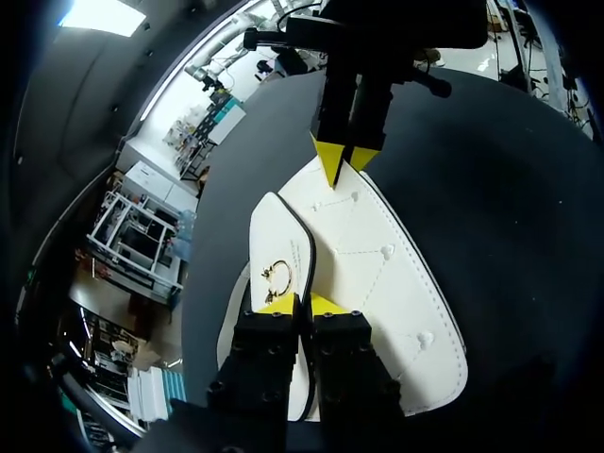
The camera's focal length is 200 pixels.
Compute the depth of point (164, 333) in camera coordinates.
2566 mm

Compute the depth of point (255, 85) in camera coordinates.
4066 mm

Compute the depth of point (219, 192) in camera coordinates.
587 mm

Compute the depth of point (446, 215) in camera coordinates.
128 mm

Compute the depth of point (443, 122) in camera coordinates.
161 mm

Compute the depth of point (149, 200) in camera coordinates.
3239 mm

